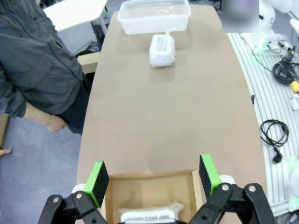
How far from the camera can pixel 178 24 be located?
2.235 feet

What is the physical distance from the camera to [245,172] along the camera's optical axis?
1.430 feet

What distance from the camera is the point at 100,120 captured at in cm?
56.9

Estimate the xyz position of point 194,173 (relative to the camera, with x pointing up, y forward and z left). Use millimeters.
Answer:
(-140, 375, -104)

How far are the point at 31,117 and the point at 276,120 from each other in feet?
3.47

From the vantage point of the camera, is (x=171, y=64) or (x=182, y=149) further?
(x=171, y=64)

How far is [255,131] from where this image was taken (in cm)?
48.7

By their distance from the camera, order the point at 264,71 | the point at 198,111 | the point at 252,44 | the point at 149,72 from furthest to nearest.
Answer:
the point at 252,44
the point at 264,71
the point at 149,72
the point at 198,111

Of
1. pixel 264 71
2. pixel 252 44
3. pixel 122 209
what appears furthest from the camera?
pixel 252 44

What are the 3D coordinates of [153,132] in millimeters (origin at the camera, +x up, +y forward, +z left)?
(-55, 529, -10)

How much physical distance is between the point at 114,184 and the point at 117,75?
0.40 meters

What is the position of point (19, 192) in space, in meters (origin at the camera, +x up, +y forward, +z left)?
(-0.904, 1.373, 1.522)

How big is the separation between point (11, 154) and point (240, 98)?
2405 millimetres

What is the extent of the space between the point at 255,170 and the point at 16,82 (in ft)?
2.89

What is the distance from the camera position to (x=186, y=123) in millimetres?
528

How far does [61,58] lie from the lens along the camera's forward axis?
0.63 m

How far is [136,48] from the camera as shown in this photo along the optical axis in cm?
70.7

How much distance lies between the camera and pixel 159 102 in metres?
0.57

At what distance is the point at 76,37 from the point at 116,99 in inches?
90.81

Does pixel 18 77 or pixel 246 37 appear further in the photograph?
pixel 246 37

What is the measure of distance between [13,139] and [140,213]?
86.65 inches

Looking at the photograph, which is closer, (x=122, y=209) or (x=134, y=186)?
(x=122, y=209)

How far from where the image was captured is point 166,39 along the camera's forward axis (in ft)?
2.06
